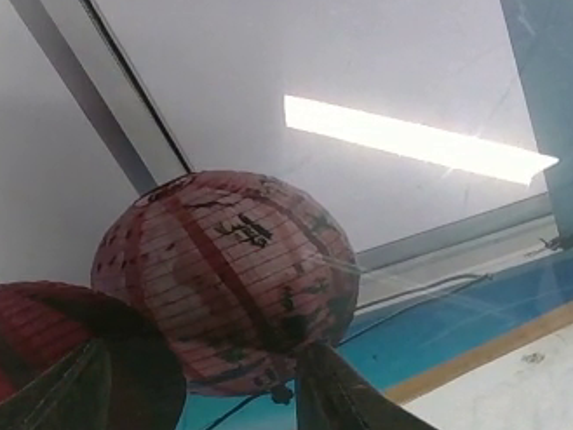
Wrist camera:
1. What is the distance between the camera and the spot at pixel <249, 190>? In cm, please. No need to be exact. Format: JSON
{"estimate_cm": 13}
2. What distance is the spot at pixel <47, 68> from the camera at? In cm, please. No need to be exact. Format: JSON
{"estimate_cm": 12}
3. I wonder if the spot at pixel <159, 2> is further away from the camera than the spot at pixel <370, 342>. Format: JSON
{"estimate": false}
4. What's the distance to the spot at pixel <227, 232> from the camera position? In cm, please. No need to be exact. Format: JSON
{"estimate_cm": 14}
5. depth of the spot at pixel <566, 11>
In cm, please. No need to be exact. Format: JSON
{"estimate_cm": 13}
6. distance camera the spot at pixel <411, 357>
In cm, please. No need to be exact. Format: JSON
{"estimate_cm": 17}
